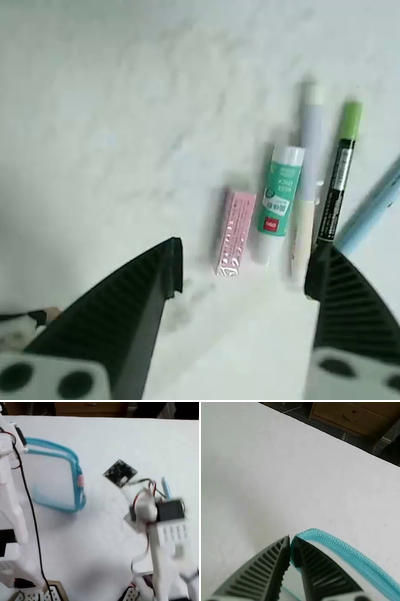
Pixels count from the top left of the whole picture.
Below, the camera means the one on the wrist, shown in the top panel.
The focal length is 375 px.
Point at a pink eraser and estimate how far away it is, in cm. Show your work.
Pixel: (234, 232)
Edges: (226, 276), (241, 192)
Span in pixels = √((241 − 226)² + (276 − 192)²) = 85 px
Physical span ≈ 6.1 cm
Depth = focal length × physical span / span in pixels = 375 × 6.1 / 85 = 26.9 cm
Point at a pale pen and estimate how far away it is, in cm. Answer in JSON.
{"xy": [309, 158], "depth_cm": 25.8}
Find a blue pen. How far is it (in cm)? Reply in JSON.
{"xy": [392, 187], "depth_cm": 27.0}
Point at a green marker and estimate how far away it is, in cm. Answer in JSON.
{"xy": [340, 171], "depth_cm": 26.0}
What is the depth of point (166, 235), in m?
0.255
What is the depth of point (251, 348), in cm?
27.8
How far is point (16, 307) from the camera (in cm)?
24.8
